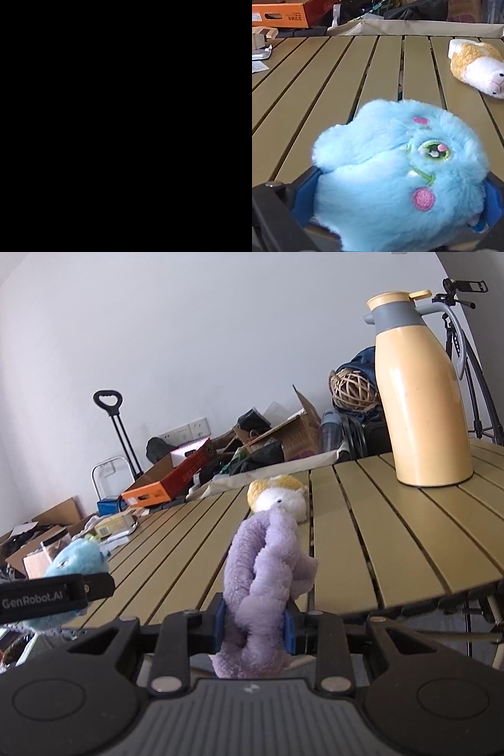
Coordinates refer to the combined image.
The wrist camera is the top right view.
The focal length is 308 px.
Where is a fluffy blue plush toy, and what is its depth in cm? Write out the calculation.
Pixel: (400, 168)
Endpoints: (319, 174), (485, 179)
Apparent span = sqrt((485 - 319)^2 + (179 - 174)^2) = 166 px
Real span ≈ 7.0 cm
Distance from the camera = focal length * real span / apparent span = 308 * 7.0 / 166 = 13.0 cm
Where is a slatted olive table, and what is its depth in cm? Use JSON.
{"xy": [301, 106], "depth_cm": 41.6}
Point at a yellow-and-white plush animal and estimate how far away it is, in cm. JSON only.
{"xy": [484, 67], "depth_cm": 43.0}
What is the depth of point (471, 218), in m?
0.113
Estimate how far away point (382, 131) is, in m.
0.134
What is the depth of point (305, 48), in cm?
65.5
